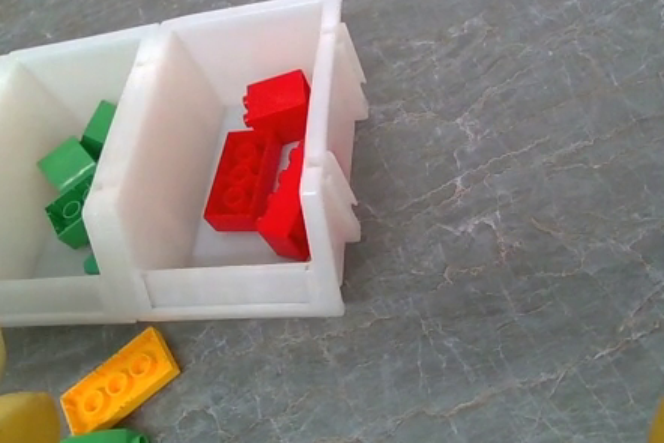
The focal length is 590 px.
For someone being photographed and looking back at this camera, is the green brick at (x=66, y=165) on their left or right?
right
Would cropping away the right half of this picture keep the orange lego at (x=119, y=386) in view?
yes
